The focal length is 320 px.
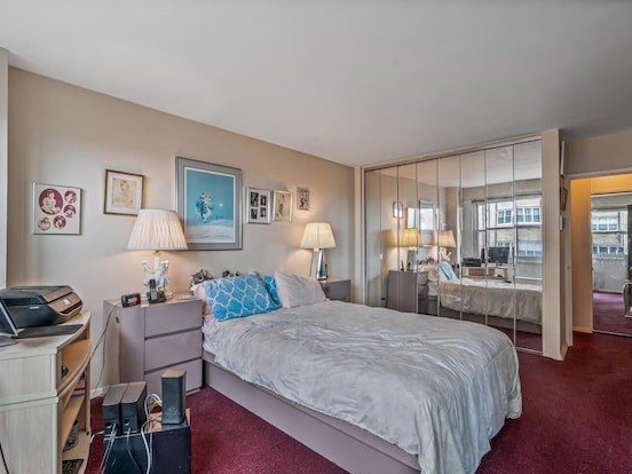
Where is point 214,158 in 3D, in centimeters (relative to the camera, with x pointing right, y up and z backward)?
(-111, 85, -345)

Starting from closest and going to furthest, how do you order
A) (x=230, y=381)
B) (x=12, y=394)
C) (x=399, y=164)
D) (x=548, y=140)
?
(x=12, y=394)
(x=230, y=381)
(x=548, y=140)
(x=399, y=164)

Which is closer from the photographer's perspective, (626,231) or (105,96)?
(105,96)

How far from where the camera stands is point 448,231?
15.0ft

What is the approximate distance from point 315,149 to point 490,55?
244 cm

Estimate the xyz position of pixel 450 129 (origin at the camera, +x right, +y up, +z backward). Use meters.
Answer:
(1.47, 1.18, -3.67)

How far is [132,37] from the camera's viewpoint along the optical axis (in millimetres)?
1918

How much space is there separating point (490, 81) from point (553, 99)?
30.2 inches

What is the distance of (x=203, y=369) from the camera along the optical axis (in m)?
2.77

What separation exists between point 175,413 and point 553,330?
3.92 metres

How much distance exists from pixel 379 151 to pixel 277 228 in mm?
1788

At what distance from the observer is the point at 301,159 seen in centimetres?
451

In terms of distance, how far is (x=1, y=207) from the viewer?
1.96 m

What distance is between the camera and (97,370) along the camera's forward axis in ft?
8.25

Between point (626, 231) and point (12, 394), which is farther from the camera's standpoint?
point (626, 231)

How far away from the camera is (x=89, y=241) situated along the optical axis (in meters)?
2.52

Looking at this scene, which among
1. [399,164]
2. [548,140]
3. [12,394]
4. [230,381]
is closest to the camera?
[12,394]

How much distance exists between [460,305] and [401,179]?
2.02m

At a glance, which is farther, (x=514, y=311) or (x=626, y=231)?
(x=626, y=231)

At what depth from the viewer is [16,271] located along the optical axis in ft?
7.08

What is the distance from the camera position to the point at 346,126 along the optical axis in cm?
353

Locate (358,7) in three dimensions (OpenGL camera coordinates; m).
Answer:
(0.22, 1.22, -1.73)

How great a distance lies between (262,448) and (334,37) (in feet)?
8.44
